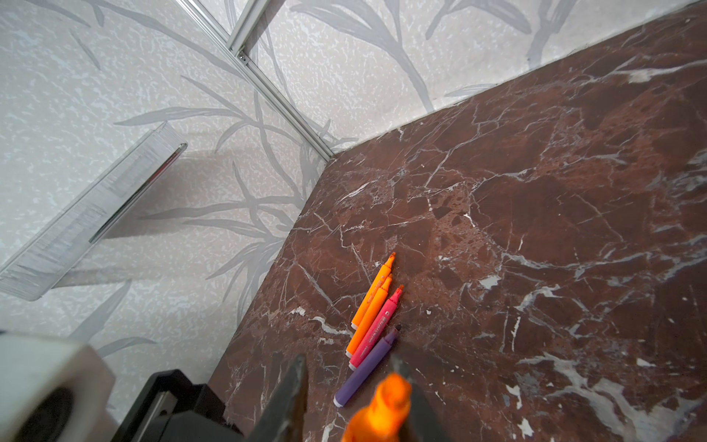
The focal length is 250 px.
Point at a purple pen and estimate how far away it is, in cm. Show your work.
Pixel: (381, 348)
Edge pixels: (335, 405), (400, 325)
Size in the image = sqrt((400 - 335)^2 + (405 - 325)^2) = 103 px
True size: about 12.3 cm
Depth = focal length * true size / size in the image = 250 * 12.3 / 103 = 29.9 cm
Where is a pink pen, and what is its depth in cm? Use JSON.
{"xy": [386, 312], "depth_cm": 33.8}
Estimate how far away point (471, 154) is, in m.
0.409
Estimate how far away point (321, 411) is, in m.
0.335
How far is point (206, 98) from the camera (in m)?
0.656
